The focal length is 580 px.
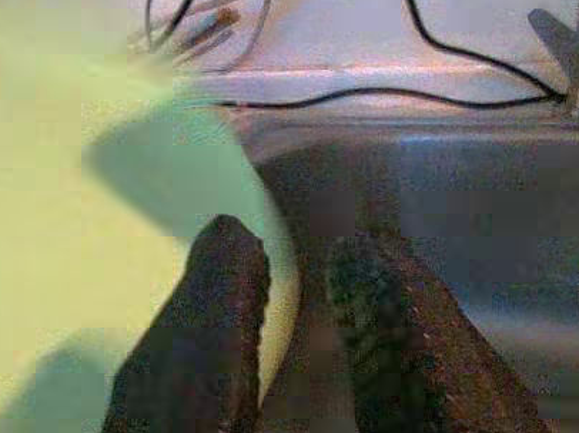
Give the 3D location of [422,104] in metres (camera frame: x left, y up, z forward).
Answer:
(-0.120, 0.101, 0.519)

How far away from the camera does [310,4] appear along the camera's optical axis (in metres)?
0.525

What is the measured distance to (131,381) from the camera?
64 mm

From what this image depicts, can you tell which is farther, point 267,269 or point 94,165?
point 94,165

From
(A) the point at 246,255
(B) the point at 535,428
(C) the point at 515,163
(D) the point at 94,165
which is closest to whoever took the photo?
(B) the point at 535,428

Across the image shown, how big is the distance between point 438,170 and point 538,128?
8.0cm

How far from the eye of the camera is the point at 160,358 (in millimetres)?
65

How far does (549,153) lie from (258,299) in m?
0.415

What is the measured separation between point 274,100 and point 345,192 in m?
0.150

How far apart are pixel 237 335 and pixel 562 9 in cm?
50.4

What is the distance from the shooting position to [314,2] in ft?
1.716

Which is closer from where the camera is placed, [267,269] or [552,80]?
[267,269]

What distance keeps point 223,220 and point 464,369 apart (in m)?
0.048

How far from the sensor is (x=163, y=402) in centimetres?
6.1

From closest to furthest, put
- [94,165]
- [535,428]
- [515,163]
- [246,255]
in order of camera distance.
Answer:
[535,428] → [246,255] → [94,165] → [515,163]

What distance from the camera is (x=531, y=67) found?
0.490 meters

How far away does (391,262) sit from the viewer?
0.282ft

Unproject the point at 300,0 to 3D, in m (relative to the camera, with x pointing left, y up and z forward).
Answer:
(-0.010, 0.200, 0.525)

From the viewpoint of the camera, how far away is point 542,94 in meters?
0.493

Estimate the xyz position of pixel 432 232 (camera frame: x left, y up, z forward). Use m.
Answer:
(-0.116, -0.013, 0.470)

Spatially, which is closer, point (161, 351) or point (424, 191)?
point (161, 351)

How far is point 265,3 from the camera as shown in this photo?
52.9 centimetres

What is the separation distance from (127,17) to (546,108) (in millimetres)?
404
